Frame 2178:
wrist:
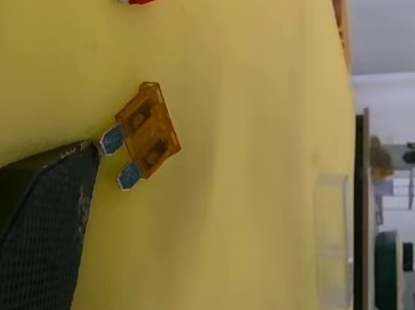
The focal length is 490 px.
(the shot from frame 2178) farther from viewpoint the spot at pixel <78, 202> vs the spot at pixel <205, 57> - The spot at pixel <205, 57>
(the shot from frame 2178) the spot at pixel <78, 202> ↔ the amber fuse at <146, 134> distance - 3 centimetres
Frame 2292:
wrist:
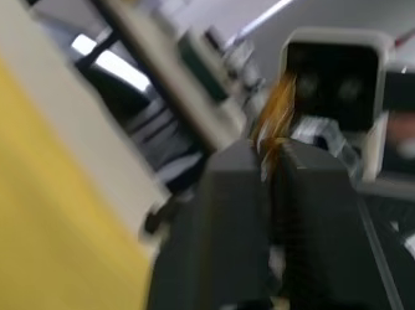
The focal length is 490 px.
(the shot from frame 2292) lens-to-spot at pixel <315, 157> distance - 9 centimetres
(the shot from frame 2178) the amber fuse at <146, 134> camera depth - 11 centimetres
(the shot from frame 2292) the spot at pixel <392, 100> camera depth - 20 centimetres
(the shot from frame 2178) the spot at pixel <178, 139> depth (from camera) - 14 centimetres
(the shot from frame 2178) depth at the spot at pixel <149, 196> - 12 centimetres
